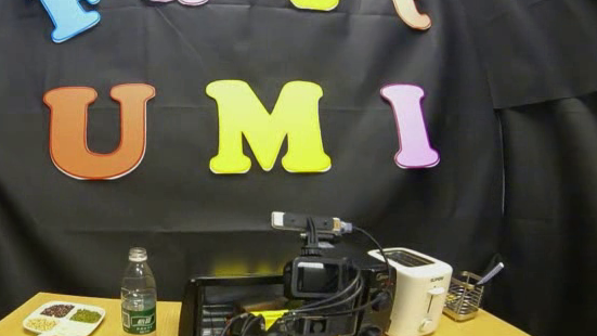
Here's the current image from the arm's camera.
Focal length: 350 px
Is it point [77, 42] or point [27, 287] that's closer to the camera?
point [27, 287]
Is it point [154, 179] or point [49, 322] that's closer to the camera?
point [49, 322]
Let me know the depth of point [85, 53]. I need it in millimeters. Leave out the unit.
823
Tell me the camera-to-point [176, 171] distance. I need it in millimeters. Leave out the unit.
902
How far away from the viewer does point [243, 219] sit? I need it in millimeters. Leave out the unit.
948
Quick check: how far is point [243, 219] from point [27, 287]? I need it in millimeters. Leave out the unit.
683
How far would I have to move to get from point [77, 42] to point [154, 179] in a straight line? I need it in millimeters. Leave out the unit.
532
